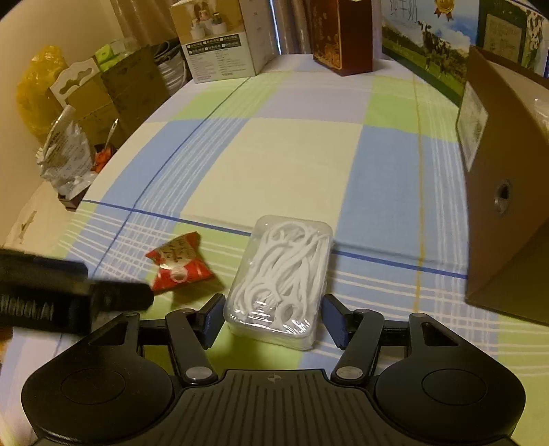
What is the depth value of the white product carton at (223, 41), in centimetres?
Approximately 34.6 cm.
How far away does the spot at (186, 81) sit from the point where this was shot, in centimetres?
That's 118.8 cm.
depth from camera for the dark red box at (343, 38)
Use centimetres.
Depth: 29.6 cm.
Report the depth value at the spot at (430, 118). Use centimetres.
The spot at (430, 118) sits about 26.4 cm away.
